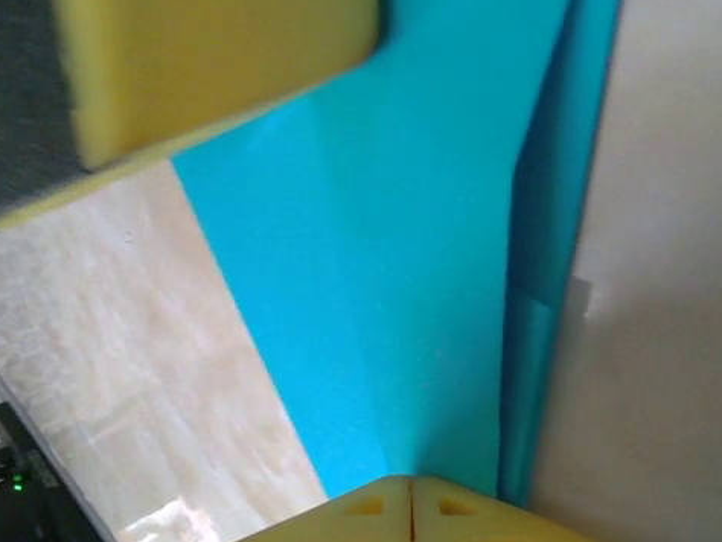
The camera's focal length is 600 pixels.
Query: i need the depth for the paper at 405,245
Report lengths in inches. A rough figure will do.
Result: 3 in
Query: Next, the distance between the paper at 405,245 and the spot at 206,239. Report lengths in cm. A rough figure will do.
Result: 6 cm
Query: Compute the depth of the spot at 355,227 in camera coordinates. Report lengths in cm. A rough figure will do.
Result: 9 cm
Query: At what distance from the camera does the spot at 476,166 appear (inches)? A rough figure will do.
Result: 3 in
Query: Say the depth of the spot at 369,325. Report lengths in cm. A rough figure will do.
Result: 9 cm
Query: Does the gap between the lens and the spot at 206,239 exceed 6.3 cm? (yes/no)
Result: yes
